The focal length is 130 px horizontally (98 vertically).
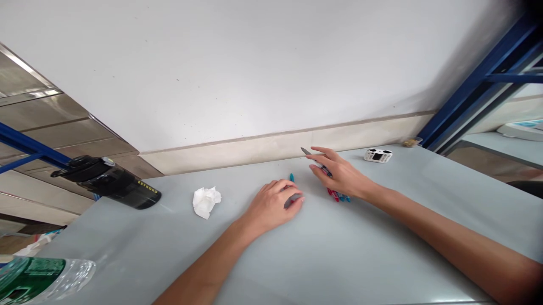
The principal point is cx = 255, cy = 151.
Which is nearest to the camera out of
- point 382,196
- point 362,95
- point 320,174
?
point 382,196

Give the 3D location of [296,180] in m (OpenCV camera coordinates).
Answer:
(0.121, 0.112, 0.397)

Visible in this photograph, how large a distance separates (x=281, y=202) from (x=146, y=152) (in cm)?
51.2

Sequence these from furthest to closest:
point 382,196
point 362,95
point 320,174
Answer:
1. point 362,95
2. point 320,174
3. point 382,196

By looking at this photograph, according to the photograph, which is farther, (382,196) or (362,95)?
(362,95)

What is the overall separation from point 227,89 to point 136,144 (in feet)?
1.322

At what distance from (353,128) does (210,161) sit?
0.501m

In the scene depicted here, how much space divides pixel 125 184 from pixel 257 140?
391mm

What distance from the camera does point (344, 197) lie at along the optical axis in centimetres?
31.3

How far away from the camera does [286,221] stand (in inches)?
10.79

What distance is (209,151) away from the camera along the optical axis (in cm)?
46.7

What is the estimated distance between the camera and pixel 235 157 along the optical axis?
48.4cm

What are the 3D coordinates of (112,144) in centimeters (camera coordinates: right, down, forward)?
(-68.6, -4.9, 64.2)

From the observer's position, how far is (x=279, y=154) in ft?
1.540

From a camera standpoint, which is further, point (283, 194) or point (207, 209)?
point (207, 209)

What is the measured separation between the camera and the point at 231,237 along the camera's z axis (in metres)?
0.245

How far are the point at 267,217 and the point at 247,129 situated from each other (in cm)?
31.2

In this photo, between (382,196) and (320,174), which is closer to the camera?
(382,196)

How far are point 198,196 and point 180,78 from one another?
39.4cm

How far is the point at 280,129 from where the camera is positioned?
0.420 m

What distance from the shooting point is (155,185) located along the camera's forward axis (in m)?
0.474

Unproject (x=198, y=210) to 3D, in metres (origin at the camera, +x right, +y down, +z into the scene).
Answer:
(-0.147, 0.196, 0.342)

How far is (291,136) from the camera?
1.434 ft
